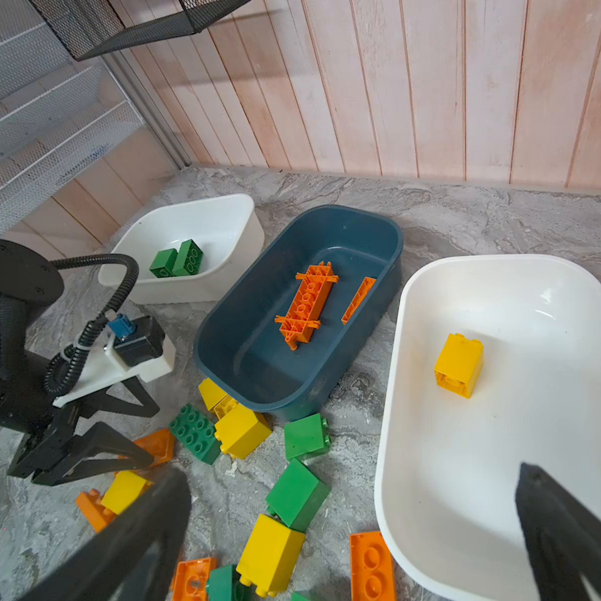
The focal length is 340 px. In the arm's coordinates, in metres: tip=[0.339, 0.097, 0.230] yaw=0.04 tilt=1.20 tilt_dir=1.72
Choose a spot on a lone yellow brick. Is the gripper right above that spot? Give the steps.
Lone yellow brick: pixel (459, 364)
Going straight down, the gripper lands at: (418, 551)
Error right in the picture ≈ 0.053 m
Error up in the picture ≈ 0.126 m
Picture right, in the arm's axes = (cos(yaw), sin(yaw)) = (cos(0.04), sin(0.04)) = (0.999, 0.040)
Picture up, in the arm's axes = (-sin(yaw), cos(yaw)) = (-0.040, 0.999)
Move = error right × picture right + error up × picture up = 0.053 × (0.999, 0.040) + 0.126 × (-0.040, 0.999) = (0.048, 0.128) m
New position = tip + move = (0.339, 0.097) + (0.048, 0.128) = (0.387, 0.225) m
Distance to move = √(0.048² + 0.128²) = 0.137 m
Lined up (within 0.02 m)? 0.137 ≥ 0.02, so no
